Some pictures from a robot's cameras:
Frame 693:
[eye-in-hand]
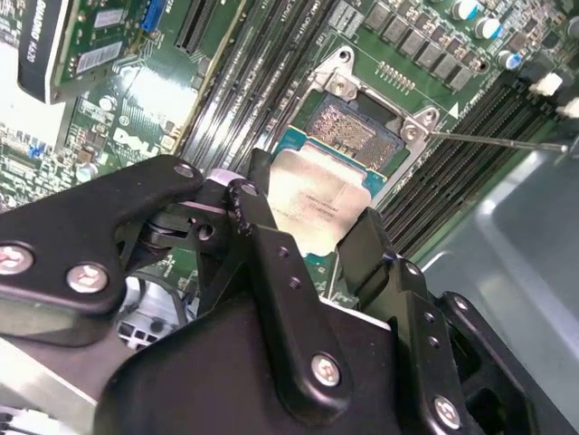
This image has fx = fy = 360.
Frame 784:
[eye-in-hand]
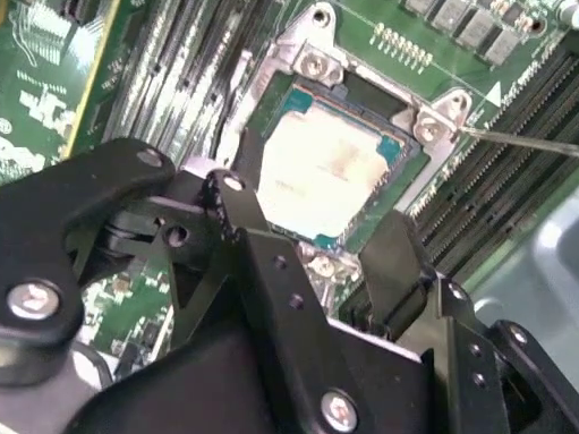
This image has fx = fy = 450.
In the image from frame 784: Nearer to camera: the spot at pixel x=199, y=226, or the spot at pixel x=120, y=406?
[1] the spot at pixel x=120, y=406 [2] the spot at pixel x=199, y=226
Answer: [1] the spot at pixel x=120, y=406
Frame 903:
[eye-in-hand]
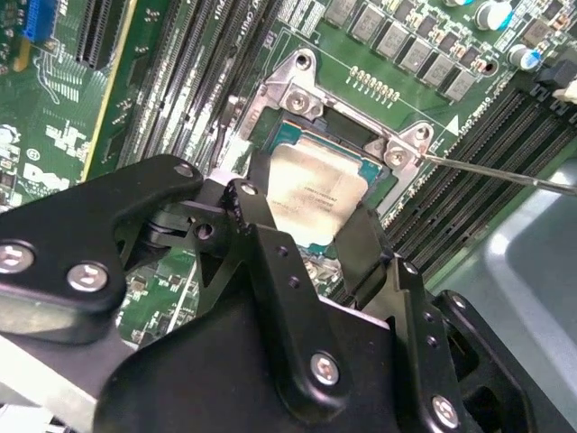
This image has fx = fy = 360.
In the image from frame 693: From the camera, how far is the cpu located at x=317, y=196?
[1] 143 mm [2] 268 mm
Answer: [1] 143 mm
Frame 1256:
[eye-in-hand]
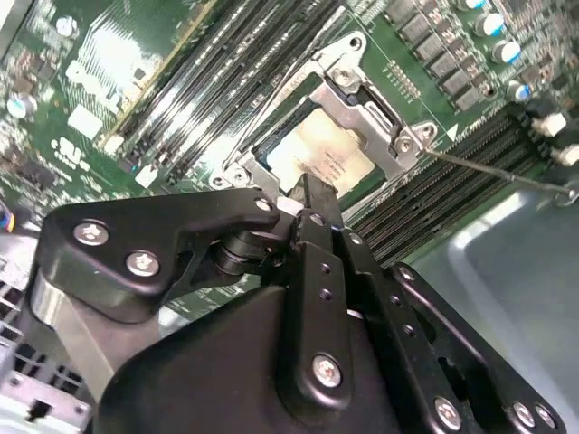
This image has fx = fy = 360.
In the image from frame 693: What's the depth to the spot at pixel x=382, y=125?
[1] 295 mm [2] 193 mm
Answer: [2] 193 mm
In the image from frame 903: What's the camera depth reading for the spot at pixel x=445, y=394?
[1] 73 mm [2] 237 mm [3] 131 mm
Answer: [1] 73 mm
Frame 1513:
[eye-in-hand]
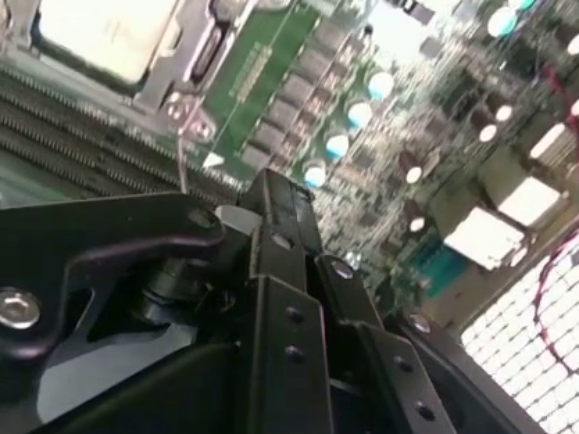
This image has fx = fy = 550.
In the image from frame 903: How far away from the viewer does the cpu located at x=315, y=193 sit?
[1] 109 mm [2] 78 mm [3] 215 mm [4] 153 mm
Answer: [4] 153 mm
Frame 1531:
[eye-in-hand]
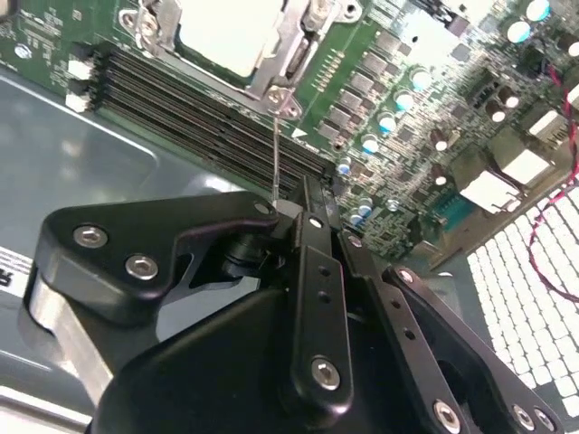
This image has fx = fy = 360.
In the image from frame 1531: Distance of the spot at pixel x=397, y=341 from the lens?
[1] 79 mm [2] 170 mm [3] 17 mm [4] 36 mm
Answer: [1] 79 mm
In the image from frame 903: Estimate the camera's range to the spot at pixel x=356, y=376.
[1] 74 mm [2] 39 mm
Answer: [1] 74 mm
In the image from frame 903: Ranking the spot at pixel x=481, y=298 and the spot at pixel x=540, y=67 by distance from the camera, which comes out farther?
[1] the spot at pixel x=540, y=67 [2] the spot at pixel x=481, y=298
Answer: [2] the spot at pixel x=481, y=298
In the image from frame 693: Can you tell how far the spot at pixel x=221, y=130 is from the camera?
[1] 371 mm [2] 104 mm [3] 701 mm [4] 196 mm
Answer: [4] 196 mm
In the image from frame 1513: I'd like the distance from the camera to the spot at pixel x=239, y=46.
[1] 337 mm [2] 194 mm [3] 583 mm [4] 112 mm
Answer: [2] 194 mm
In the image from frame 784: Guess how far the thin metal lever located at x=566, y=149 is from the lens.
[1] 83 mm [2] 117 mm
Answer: [2] 117 mm
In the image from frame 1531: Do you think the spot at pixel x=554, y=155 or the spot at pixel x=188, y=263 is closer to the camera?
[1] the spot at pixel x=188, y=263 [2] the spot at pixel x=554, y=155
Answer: [1] the spot at pixel x=188, y=263
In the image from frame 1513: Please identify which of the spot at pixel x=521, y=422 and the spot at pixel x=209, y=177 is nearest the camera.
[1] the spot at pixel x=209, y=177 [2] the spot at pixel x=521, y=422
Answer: [2] the spot at pixel x=521, y=422
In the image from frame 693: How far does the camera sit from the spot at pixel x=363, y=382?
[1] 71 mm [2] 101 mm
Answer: [1] 71 mm
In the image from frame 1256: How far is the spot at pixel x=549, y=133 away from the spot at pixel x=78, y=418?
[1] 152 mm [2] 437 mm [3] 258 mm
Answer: [3] 258 mm
